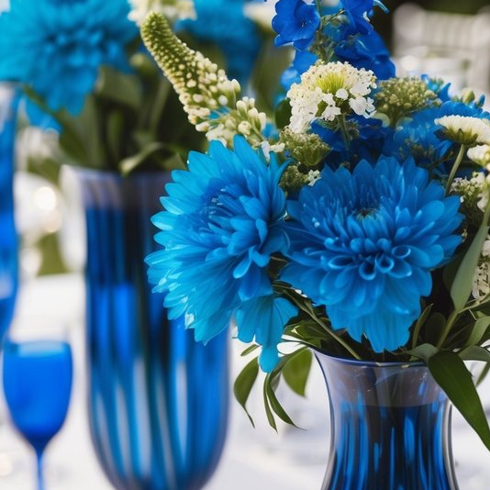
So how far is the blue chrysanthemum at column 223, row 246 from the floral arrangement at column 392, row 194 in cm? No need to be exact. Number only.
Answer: 9
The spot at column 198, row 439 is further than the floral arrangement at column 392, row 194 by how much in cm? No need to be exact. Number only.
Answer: 43
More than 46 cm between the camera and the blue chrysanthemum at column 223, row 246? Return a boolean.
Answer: True
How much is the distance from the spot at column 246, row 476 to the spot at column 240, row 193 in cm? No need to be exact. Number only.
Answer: 66
